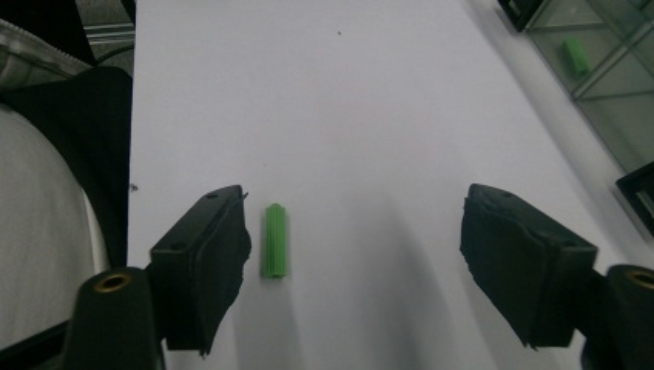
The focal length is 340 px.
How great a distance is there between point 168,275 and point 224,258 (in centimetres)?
1.5

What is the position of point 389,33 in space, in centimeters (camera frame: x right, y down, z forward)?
(3.3, -7.9, 17.3)

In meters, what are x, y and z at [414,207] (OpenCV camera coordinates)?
(0.033, 0.008, 0.127)

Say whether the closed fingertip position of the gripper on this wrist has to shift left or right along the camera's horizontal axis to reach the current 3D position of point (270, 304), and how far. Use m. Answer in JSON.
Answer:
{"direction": "left", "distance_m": 0.027}

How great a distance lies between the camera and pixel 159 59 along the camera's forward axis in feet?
0.499

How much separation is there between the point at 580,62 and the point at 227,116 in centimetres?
16.0

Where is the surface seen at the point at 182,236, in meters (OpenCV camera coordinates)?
(-0.028, 0.010, 0.066)

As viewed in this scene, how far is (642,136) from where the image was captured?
0.429ft

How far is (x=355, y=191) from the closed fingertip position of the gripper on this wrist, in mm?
17

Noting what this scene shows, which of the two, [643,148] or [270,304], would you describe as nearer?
[270,304]

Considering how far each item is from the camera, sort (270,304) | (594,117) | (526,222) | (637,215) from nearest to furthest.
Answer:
(526,222), (270,304), (637,215), (594,117)

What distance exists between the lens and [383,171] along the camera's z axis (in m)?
0.134

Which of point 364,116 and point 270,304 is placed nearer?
point 270,304

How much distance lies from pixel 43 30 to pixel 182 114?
291 mm

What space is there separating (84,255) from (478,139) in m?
0.182

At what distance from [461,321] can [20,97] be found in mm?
279

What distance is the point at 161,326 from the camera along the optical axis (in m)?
0.063

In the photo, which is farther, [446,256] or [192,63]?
[192,63]

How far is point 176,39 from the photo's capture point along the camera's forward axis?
0.522ft

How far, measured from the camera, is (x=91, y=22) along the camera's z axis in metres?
1.101

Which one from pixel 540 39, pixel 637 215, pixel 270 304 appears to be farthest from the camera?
pixel 540 39

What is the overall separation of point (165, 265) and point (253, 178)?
6.9cm

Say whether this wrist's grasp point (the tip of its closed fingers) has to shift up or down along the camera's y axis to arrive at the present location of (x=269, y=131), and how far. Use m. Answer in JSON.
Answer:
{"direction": "up", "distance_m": 0.028}

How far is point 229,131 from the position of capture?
0.137 metres

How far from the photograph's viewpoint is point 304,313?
0.107 metres

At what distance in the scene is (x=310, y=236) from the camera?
4.68 inches

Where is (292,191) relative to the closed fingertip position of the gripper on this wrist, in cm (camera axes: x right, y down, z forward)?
(-2.2, -0.4, 1.4)
